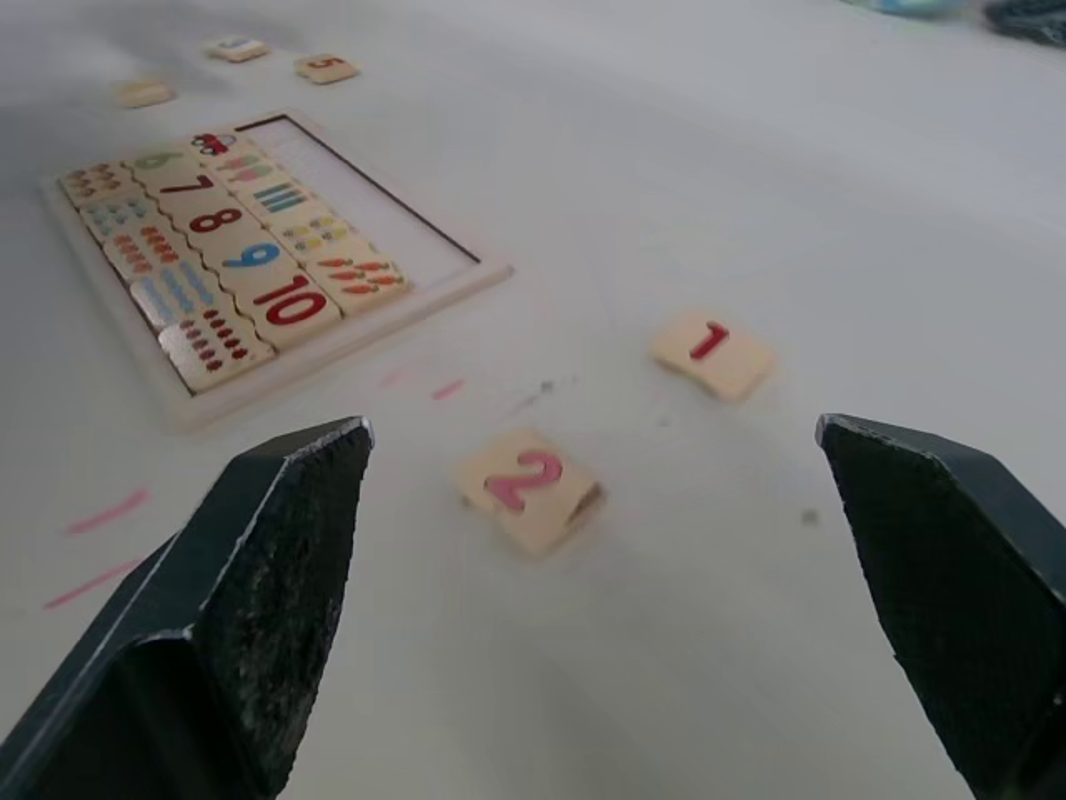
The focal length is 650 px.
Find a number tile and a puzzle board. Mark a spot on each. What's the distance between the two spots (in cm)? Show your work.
Number tile: pixel (212, 345), depth ≈ 21.7 cm
Puzzle board: pixel (245, 250), depth ≈ 25.5 cm
Offset in the image plane ≈ 4.1 cm
Depth offset = 25.5 − 21.7 = 3.8 cm
Total distance = √(offset in the image plane² + depth offset²) = √(4.1² + 3.8²) = 5.6 cm
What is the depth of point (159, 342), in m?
0.220
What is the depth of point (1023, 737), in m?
0.061
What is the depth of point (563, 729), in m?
0.134
